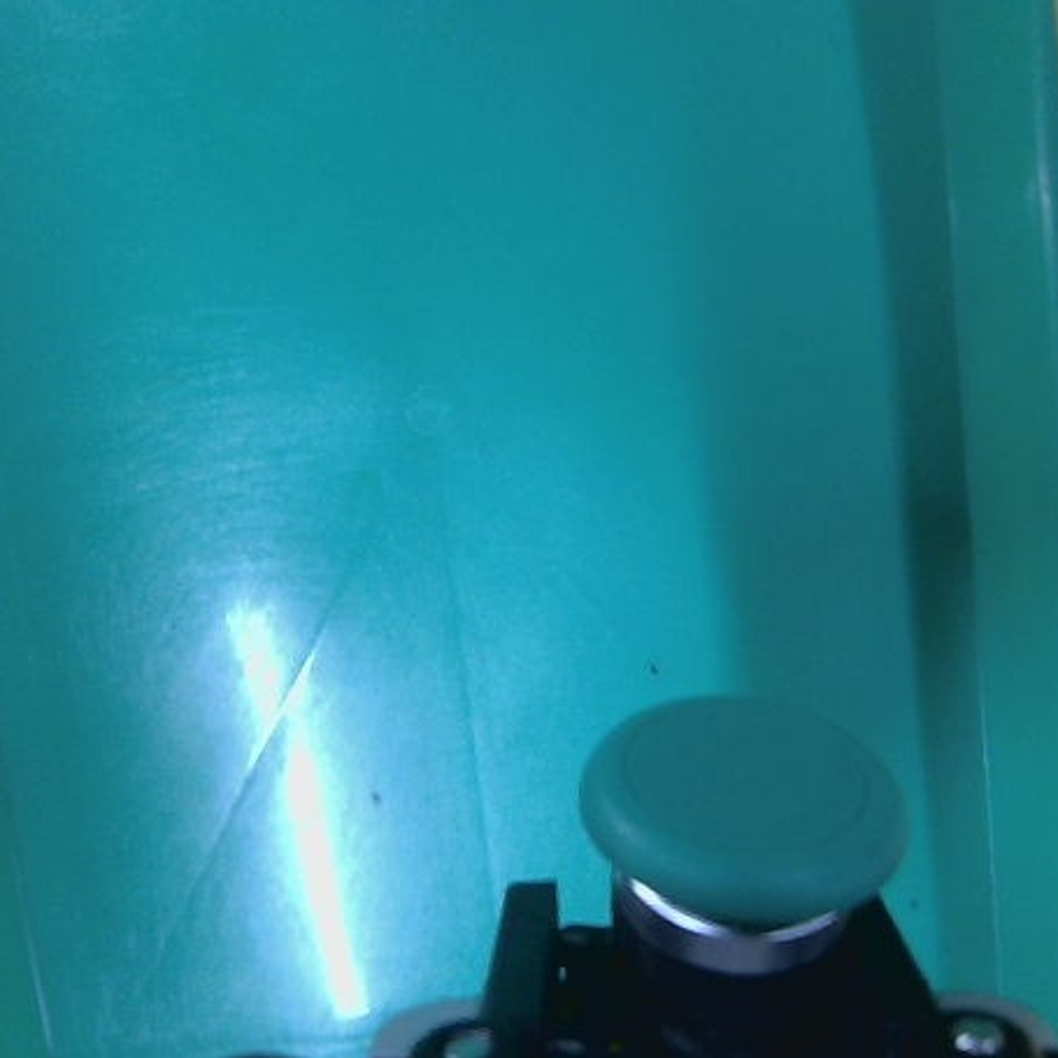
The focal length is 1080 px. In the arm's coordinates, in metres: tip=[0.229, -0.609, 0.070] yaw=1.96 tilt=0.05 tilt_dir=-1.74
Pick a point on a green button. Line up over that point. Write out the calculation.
Green button: pixel (740, 808)
Spot straight below the gripper: (689, 950)
Offset right in the image ≈ 0.006 m
Offset up in the image ≈ 0.030 m
Image right, in the arm's axes = (cos(yaw), sin(yaw)) = (cos(1.96), sin(1.96)) = (-0.379, 0.925)
Image up, in the arm's axes = (-sin(yaw), cos(yaw)) = (-0.925, -0.379)
Move = offset right * image right + offset up * image up = 0.006 * (-0.379, 0.925) + 0.030 * (-0.925, -0.379) = (-0.030, -0.006) m
Goal = tip + move = (0.229, -0.609) + (-0.030, -0.006) = (0.199, -0.615) m
Length of the move = sqrt((-0.030)^2 + (-0.006)^2) = 0.031 m
Lined up to begin with (within 0.02 m)? 0.031 >= 0.02, so no
